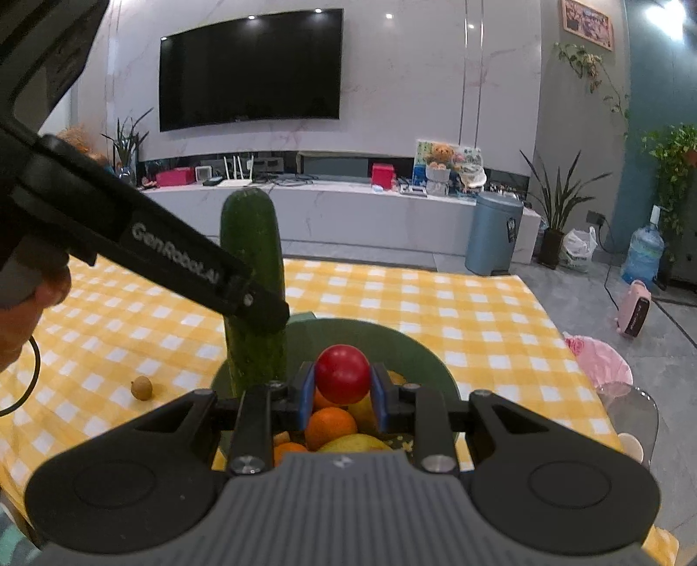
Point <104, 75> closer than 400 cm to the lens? yes
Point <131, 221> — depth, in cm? 7
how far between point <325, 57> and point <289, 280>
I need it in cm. 154
